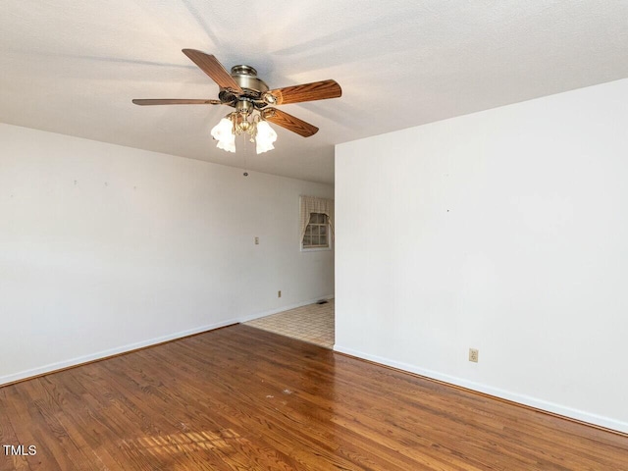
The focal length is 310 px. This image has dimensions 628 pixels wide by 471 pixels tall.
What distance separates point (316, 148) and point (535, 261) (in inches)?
93.7

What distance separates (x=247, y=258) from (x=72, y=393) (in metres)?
2.61

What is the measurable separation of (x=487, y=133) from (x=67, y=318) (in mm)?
4276

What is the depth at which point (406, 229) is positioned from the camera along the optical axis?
9.84ft

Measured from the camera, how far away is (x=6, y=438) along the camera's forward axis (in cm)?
203

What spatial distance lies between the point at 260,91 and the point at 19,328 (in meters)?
3.13

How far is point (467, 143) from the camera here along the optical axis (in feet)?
8.73

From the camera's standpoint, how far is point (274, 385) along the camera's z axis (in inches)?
107

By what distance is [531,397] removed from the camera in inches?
93.3

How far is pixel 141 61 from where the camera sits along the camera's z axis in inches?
70.3

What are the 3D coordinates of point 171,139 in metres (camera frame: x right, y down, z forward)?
(-1.50, -1.01, 3.29)

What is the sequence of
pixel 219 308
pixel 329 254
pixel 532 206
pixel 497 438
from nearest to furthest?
pixel 497 438 < pixel 532 206 < pixel 219 308 < pixel 329 254

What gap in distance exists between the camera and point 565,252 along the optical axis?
224 cm

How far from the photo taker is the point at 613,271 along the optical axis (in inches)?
82.4

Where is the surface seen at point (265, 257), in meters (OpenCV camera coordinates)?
(-0.79, 0.36, 5.06)

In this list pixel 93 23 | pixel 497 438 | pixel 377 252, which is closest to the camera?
pixel 93 23

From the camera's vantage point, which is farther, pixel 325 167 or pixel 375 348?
pixel 325 167

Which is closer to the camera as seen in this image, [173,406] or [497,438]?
[497,438]

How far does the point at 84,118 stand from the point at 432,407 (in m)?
3.68

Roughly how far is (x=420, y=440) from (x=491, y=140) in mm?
2273

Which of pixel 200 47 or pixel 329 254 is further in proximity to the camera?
pixel 329 254

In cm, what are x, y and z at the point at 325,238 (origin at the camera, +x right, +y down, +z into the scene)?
(23, 7, 634)

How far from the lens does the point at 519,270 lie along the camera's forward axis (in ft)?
7.95
